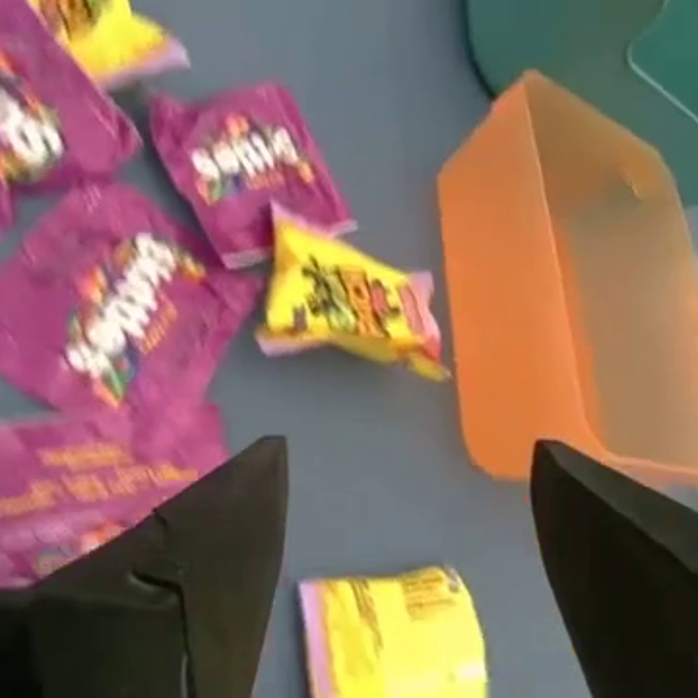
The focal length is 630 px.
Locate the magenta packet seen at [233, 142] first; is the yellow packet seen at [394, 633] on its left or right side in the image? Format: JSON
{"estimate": "right"}
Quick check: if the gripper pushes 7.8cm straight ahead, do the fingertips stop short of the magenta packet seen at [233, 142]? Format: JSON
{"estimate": true}
